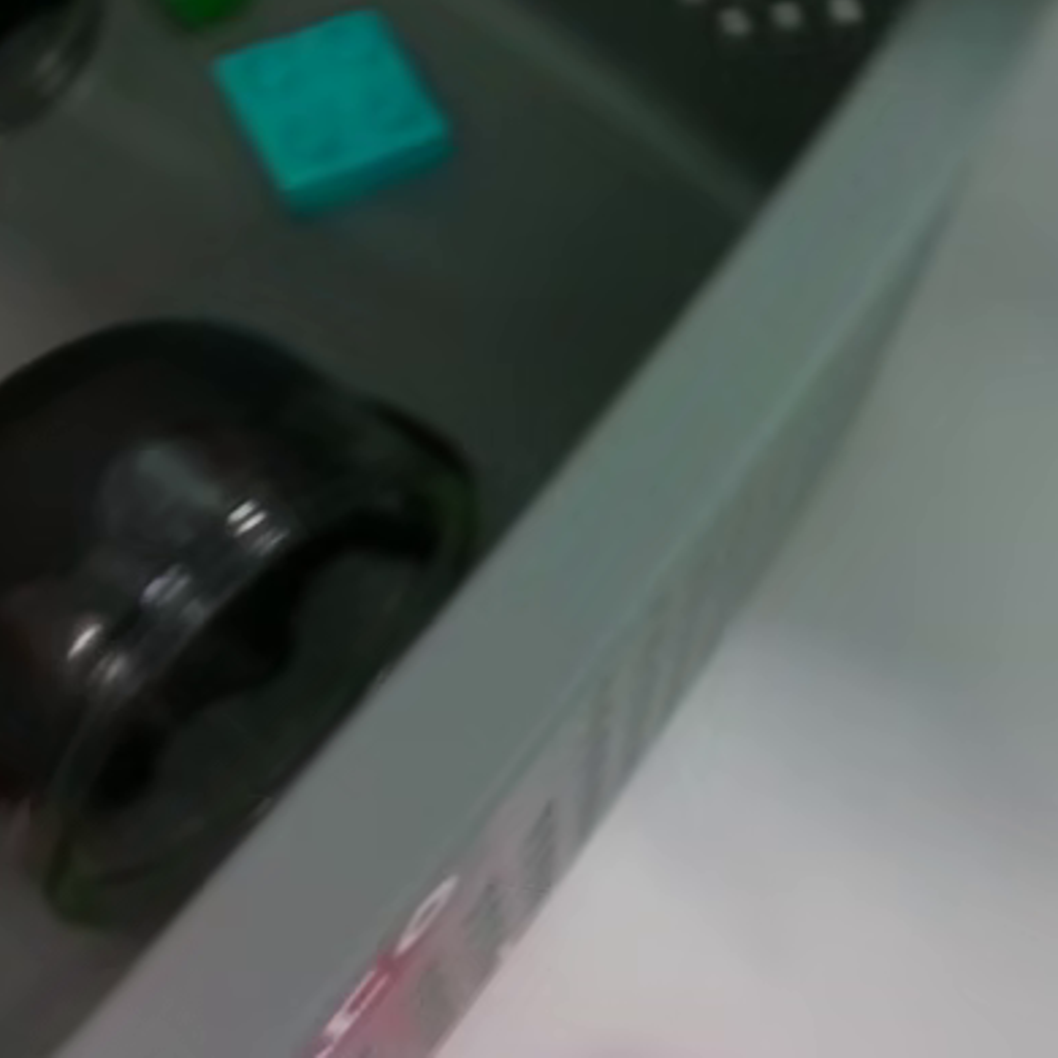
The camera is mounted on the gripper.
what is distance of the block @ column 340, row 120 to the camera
Estimated at 0.293 metres.
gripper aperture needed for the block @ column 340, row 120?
0.032 metres wide.
